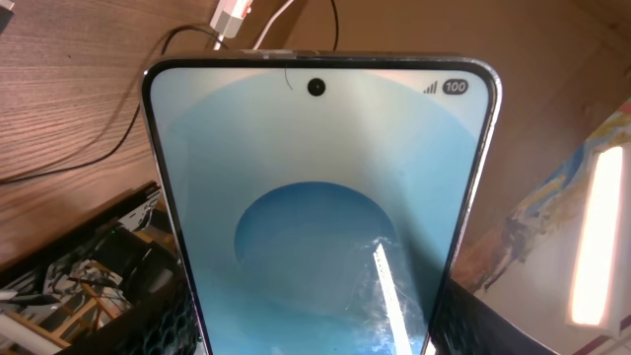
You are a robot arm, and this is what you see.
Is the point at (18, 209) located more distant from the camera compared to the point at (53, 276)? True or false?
False
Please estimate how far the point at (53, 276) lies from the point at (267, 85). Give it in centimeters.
51.7 centimetres
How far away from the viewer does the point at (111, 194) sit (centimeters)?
49.6 centimetres
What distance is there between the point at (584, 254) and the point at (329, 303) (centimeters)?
226.4 centimetres
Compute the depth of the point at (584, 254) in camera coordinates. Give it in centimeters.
175.4 centimetres
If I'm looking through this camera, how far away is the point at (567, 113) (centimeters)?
77.2 centimetres
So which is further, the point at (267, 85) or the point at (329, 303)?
The point at (329, 303)
